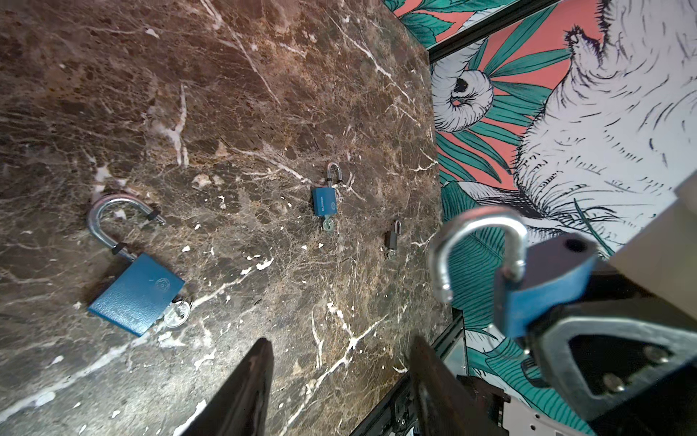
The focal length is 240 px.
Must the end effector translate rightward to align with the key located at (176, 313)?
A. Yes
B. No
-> B. No
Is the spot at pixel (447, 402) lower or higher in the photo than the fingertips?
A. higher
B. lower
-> B. lower
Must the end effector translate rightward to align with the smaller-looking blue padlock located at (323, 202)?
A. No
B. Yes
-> A. No
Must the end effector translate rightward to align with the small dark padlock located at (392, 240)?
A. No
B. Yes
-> B. Yes
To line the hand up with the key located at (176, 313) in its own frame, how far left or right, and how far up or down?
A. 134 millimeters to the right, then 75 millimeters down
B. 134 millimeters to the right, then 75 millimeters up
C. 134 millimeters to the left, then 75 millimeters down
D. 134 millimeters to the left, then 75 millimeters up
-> C. 134 millimeters to the left, then 75 millimeters down
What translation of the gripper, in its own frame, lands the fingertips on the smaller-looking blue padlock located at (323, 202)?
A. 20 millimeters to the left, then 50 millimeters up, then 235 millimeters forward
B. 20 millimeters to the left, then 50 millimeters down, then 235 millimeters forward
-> B. 20 millimeters to the left, then 50 millimeters down, then 235 millimeters forward
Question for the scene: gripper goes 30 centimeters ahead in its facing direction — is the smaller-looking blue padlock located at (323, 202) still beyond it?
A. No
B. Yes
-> A. No
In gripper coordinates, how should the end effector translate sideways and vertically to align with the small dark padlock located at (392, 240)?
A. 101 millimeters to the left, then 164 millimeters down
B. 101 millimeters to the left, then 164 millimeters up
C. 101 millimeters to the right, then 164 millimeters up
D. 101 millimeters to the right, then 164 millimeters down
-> D. 101 millimeters to the right, then 164 millimeters down
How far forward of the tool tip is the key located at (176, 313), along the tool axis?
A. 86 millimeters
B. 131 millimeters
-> A. 86 millimeters
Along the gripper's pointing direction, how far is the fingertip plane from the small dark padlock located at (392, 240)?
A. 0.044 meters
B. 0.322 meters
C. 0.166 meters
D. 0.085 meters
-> B. 0.322 meters
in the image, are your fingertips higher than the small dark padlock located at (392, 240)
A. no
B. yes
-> A. no
